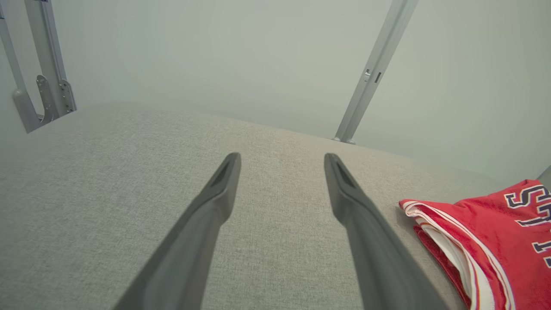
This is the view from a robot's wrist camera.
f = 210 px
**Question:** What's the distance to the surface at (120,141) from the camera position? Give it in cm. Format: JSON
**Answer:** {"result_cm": 29.9}

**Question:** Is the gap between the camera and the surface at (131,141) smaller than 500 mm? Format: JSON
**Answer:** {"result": true}

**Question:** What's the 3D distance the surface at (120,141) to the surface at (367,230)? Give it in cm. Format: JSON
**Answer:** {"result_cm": 34.6}

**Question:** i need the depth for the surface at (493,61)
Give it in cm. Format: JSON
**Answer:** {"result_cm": 66.8}

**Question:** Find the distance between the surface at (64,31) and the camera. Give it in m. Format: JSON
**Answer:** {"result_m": 0.603}

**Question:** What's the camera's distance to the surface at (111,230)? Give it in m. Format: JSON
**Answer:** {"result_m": 0.191}

